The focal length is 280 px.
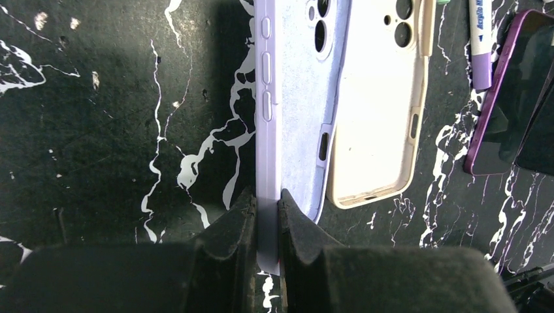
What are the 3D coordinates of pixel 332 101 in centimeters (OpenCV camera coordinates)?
(3.8, -3.6, 17.6)

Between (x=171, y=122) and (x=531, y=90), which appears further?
(x=531, y=90)

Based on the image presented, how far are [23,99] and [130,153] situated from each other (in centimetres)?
4.8

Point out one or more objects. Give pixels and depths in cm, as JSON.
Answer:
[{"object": "empty lavender case", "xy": [297, 98], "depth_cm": 16.0}, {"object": "purple marker", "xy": [481, 45], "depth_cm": 21.8}, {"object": "empty cream case", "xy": [382, 111], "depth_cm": 19.7}]

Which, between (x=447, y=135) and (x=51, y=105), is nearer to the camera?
(x=51, y=105)

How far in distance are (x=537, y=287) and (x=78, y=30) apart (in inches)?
24.74

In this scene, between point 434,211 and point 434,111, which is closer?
point 434,111

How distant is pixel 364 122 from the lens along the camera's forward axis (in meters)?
0.194

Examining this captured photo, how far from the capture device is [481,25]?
0.692ft

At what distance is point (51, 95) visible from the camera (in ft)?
0.407

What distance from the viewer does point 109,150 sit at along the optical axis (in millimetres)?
140

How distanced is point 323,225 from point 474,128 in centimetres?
17.6

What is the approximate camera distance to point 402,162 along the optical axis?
0.730 feet

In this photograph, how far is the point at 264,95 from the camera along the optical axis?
0.379 feet

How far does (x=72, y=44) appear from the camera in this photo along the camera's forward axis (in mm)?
122

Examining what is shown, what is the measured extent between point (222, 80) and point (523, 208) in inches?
16.16

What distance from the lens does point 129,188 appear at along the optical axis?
0.490 ft

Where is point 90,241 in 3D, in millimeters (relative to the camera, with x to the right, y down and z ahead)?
(-97, 44, 149)
